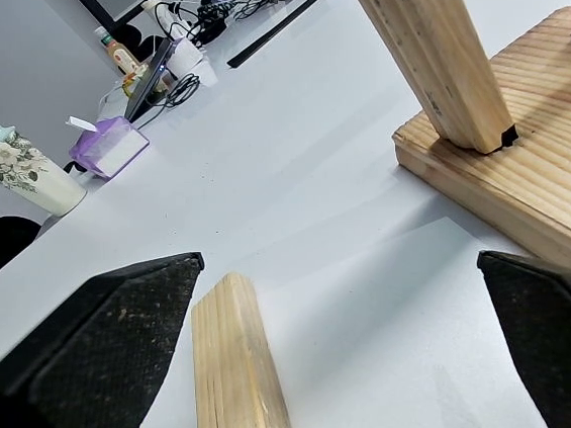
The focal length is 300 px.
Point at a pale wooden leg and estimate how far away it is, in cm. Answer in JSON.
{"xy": [418, 14], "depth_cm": 10.5}
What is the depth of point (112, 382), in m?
0.06
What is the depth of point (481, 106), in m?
0.13
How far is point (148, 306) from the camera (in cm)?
7.1
